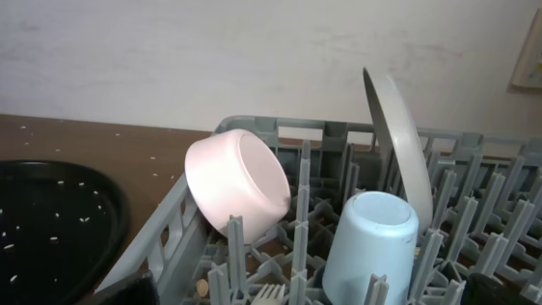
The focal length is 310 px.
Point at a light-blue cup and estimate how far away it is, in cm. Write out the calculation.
Pixel: (373, 244)
Edge pixels: (331, 246), (411, 265)
Span in pixels = √((411 − 331)² + (265 − 246)²) = 82 px
Actual span ≈ 6.2 cm
Distance from the camera = focal length × actual span / span in pixels = 310 × 6.2 / 82 = 23.4 cm
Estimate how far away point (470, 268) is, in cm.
32.8
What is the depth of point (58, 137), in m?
0.563
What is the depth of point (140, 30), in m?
0.552
